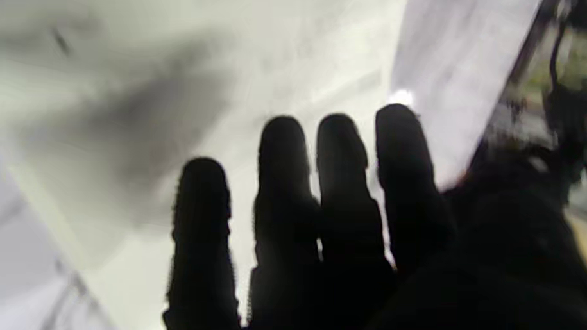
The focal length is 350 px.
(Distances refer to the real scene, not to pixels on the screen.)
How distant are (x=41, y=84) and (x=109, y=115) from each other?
2.0 cm

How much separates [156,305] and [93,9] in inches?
5.13

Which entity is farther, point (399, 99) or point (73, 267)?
point (399, 99)

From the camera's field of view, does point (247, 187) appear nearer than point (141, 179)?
No

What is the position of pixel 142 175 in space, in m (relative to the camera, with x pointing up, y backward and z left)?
(-0.004, -0.133, 0.054)

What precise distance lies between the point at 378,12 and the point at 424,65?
107mm

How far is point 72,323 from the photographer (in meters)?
0.139

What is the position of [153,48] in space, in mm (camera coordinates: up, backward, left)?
(36, -113, 43)

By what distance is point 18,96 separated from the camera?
9.4 centimetres

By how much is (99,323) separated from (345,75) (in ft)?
0.552

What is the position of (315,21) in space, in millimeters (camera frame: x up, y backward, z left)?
(67, -162, -11)

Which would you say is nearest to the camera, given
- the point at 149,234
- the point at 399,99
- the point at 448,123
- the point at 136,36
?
the point at 136,36

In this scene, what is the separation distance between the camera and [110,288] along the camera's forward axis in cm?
14.5

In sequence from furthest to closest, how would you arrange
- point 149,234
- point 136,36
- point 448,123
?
point 448,123 → point 149,234 → point 136,36

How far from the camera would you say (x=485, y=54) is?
428 mm

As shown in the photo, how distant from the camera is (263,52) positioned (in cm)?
14.8

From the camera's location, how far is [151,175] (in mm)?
135

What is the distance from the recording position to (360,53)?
0.203 m

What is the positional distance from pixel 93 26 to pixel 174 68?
27 mm

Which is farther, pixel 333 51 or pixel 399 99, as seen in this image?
pixel 399 99

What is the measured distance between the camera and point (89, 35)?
0.099m

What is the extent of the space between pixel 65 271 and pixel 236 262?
0.092m

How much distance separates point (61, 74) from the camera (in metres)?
0.098
